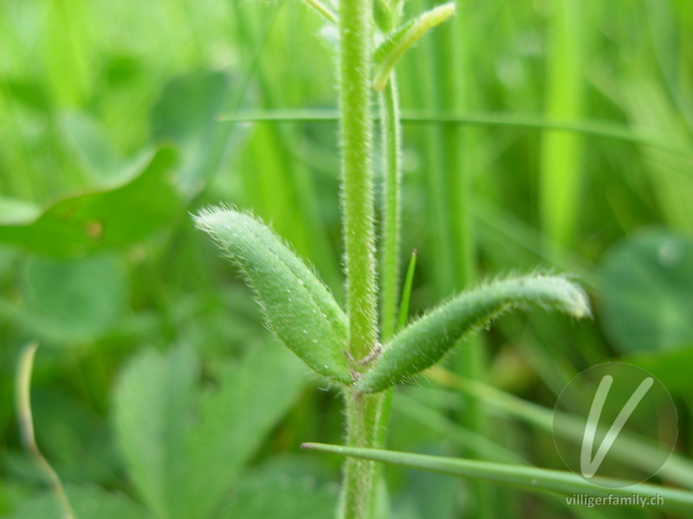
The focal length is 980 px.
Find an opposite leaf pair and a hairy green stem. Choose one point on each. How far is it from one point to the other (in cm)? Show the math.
Opposite leaf pair: at (327, 318), depth ≈ 6.6 cm
Hairy green stem: at (390, 207), depth ≈ 7.0 cm
Difference across the image ≈ 0.9 cm
Depth difference = 7.0 - 6.6 = 0.4 cm
Straight-line distance = sqrt(difference across the image^2 + depth difference^2) = sqrt(0.9^2 + 0.4^2) = 1.0 cm
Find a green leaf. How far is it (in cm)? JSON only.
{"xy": [465, 322], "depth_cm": 5.9}
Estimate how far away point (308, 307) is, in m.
0.064
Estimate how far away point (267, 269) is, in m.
0.063
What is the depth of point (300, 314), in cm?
6.4
